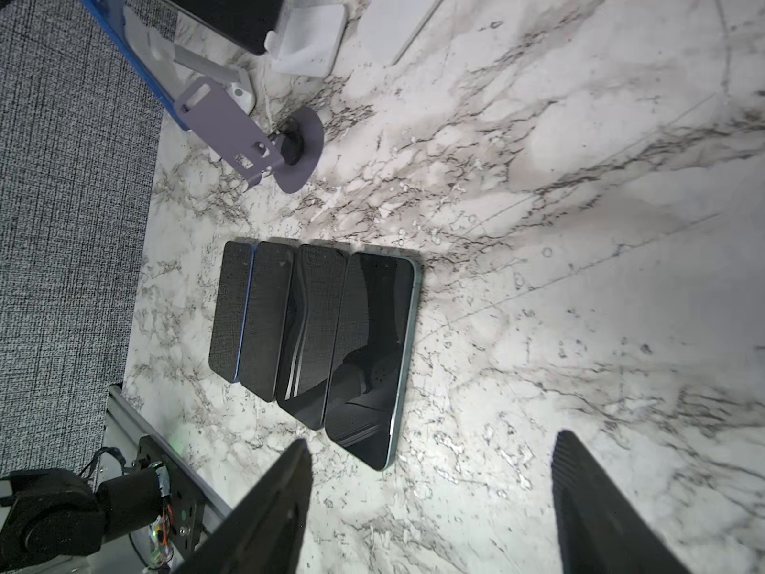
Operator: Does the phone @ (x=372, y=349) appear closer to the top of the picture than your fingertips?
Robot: Yes
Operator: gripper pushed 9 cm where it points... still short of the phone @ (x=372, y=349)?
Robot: Yes
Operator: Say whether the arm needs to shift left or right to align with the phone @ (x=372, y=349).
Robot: left
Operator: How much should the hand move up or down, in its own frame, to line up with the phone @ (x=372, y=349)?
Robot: 7.0 cm down
